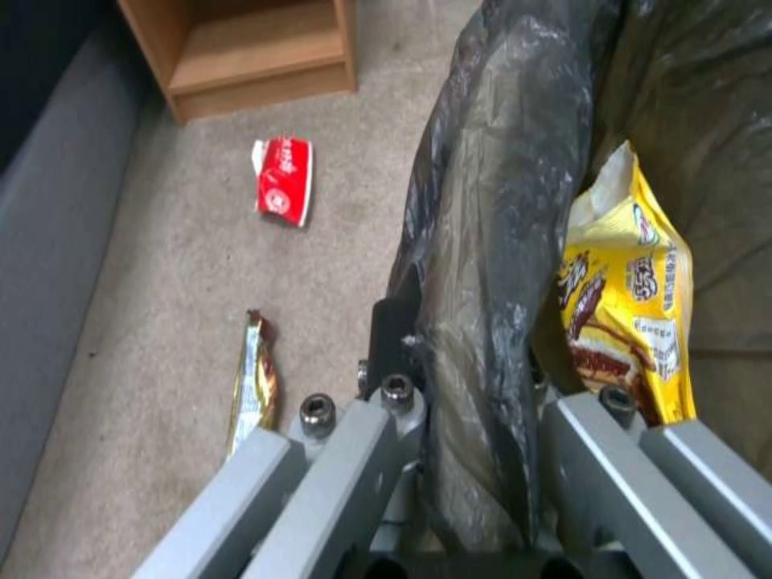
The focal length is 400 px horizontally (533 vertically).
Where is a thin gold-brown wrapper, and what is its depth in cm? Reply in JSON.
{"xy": [256, 379], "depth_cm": 56.0}
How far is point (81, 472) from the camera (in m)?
0.548
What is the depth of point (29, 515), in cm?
52.9
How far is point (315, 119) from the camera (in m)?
0.842
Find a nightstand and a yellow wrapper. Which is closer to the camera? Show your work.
Nightstand: pixel (257, 55), depth ≈ 85.6 cm
Yellow wrapper: pixel (627, 298), depth ≈ 22.9 cm
Depths: 22.9 < 85.6
Closer to the camera: yellow wrapper
